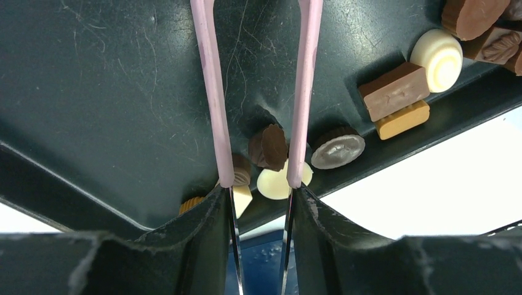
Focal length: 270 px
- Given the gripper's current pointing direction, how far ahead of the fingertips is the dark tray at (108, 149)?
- Approximately 0.031 m.
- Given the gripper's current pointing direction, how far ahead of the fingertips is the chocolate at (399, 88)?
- Approximately 0.043 m.
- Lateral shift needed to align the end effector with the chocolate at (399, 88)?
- Right 0.080 m.
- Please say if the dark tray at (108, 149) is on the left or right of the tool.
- Left.
